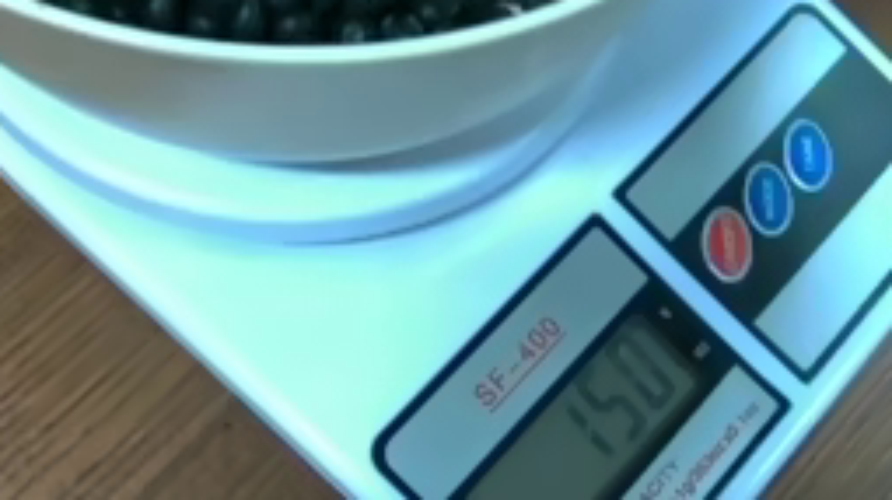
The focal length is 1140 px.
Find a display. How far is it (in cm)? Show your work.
Location: (606, 421)
Endpoints: (546, 404), (624, 473)
Span in the image = sqrt((624 - 546)**2 + (473 - 404)**2) = 104 px
Actual span ~ 2.0 cm
Depth = focal length * actual span / span in the image = 1140 * 2.0 / 104 = 21.9 cm
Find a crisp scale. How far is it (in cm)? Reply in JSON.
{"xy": [554, 316], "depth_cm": 22.3}
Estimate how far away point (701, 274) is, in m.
0.232
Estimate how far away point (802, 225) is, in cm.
23.9
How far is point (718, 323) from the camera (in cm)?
23.1
